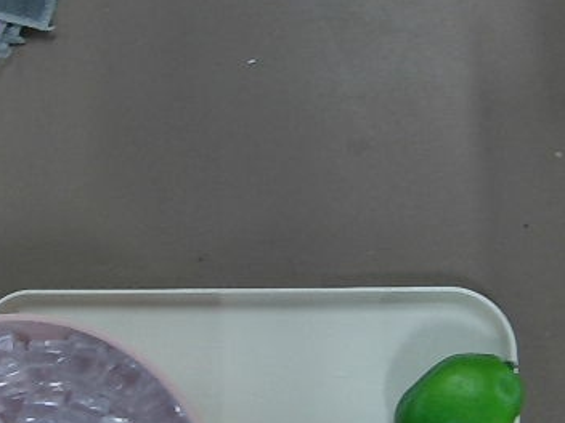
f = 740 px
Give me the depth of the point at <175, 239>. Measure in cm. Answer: About 43.7 centimetres.
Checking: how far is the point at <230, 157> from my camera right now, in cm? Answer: About 44.1 centimetres.
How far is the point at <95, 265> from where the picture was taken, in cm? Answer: About 43.9 centimetres.
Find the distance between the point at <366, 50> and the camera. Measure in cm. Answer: About 44.4 centimetres.
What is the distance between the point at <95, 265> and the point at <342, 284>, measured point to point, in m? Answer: About 0.148 metres.
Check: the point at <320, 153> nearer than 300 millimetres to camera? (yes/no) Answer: No.
